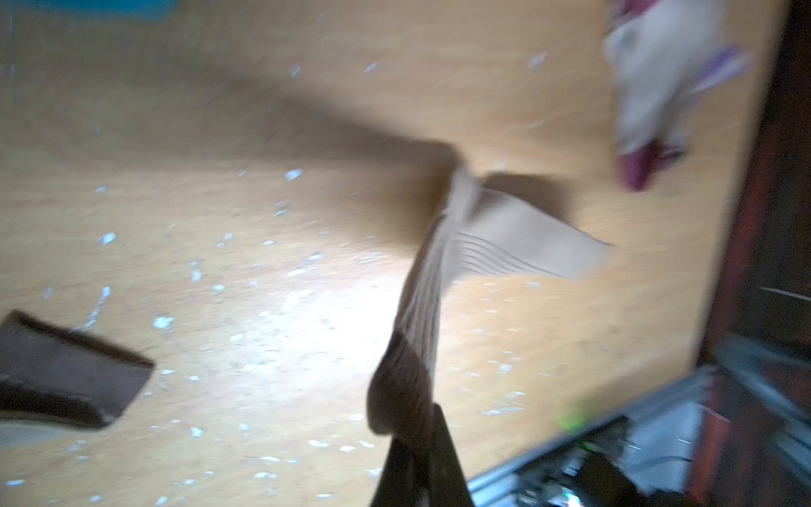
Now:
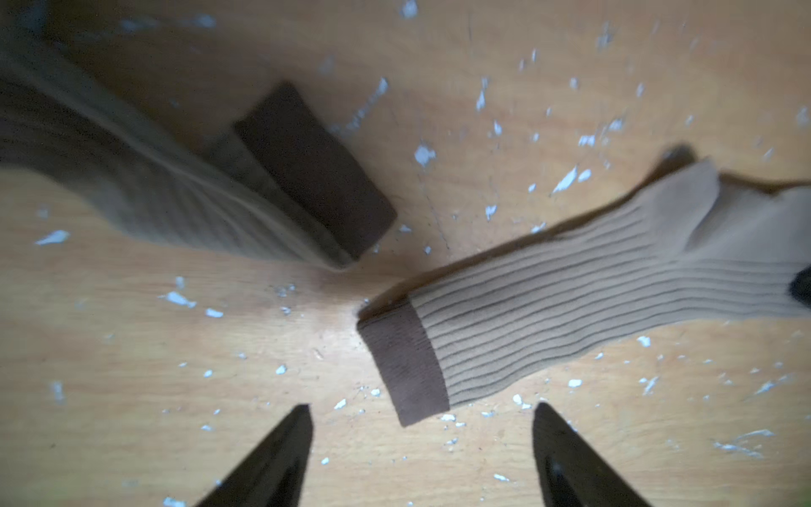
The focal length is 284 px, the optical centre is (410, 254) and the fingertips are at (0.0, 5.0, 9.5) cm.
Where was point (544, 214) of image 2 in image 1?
[282, 326]
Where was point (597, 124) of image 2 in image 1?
[299, 260]
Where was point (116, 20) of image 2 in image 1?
out of view
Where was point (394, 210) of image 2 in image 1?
[151, 365]
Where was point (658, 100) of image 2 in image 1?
[342, 233]
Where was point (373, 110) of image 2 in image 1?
[105, 308]
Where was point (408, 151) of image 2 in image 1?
[148, 324]
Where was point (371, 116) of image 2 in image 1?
[105, 312]
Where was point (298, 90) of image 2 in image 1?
[29, 315]
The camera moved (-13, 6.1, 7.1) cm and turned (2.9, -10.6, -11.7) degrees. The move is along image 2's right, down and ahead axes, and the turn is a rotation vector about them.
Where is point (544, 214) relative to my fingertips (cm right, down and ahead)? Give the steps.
Match in image 1: (282, 326)
Lens distortion: small
Without the rotation = (282, 326) rotated by (-2.9, 10.6, 11.7) degrees = (327, 315)
Shift in x = 327 - 544 = -217 px
Pixels from centre = 327 - 410 = -83 px
Depth = (focal length * move right - pixels from centre * move ahead) / shift = (284 * (-13) - (-83) * 7.1) / (-217) = (-3692 - (-589.3)) / (-217) = -3102.7 / (-217) = 14.3 cm
Right of the camera = (x - centre x) * depth / focal length = (544 - 410) * 14.3 / 284 = 6.7 cm
Down from the camera = (y - centre y) * depth / focal length = (214 - 254) * 14.3 / 284 = -2.0 cm
From the fingertips = (right, down, depth) - fingertips = (6.7, -2.0, 14.3) - (0.0, 5.0, 9.5) = (6.7, -7.0, 4.8) cm
Between the fingers? no
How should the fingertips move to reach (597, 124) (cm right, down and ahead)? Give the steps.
Match in image 1: (299, 260)
Lens distortion: small
Without the rotation = (299, 260) rotated by (-2.9, 10.6, 11.7) degrees = (355, 257)
Shift in x = 355 - 597 = -242 px
Pixels from centre = 355 - 410 = -55 px
Depth = (focal length * move right - pixels from centre * move ahead) / shift = (284 * (-13) - (-55) * 7.1) / (-242) = (-3692 - (-390.5)) / (-242) = -3301.5 / (-242) = 13.6 cm
Right of the camera ~ 8.9 cm
Down from the camera ~ -5.9 cm
From the fingertips = (right, down, depth) - fingertips = (8.9, -5.9, 13.6) - (0.0, 5.0, 9.5) = (8.9, -10.9, 4.1) cm
Between the fingers? no
